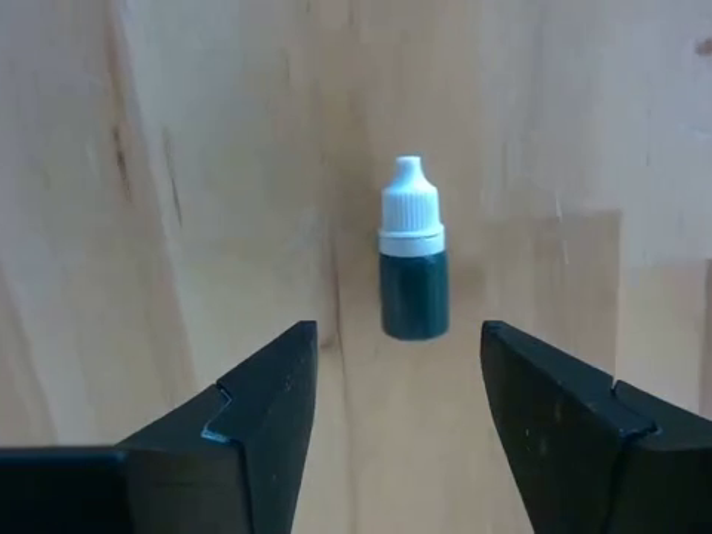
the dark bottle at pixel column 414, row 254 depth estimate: 5in.
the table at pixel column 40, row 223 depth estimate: 5in.
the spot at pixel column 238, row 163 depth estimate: 5in.
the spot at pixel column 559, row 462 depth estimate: 3in.
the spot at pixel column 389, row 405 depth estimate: 6in.
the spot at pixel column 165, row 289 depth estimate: 5in.
